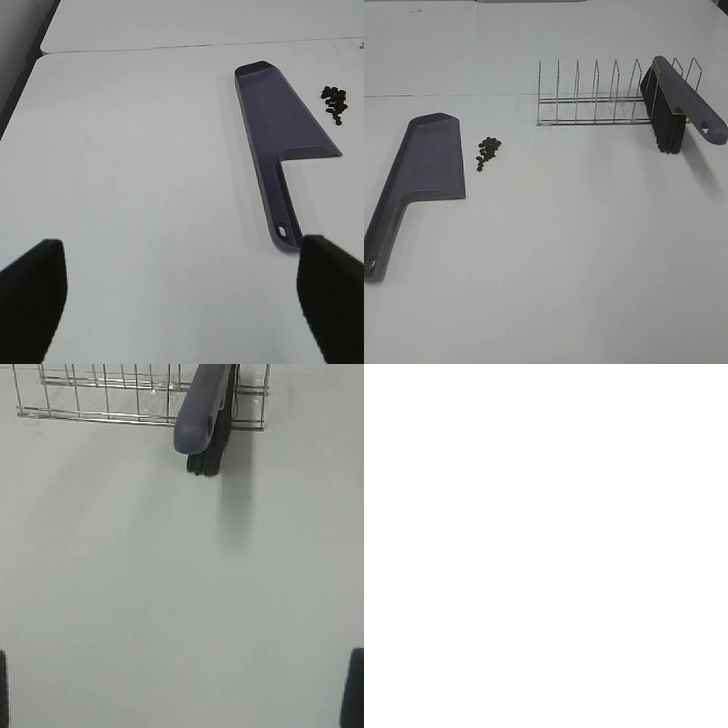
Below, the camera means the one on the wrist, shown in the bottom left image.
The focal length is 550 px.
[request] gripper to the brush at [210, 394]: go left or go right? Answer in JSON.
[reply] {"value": "right"}
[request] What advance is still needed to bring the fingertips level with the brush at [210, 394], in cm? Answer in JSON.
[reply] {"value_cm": 36.0}
